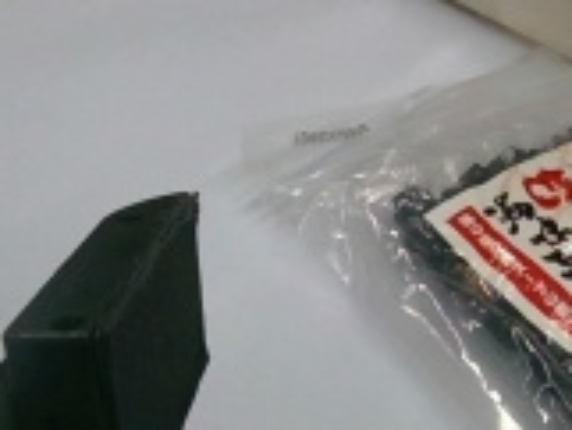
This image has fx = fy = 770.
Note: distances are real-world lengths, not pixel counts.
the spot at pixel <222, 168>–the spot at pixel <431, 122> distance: 10.1 cm
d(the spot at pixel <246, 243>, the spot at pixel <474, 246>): 8.8 cm
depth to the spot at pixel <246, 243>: 30.6 cm
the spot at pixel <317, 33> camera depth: 42.0 cm
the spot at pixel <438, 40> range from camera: 42.0 cm
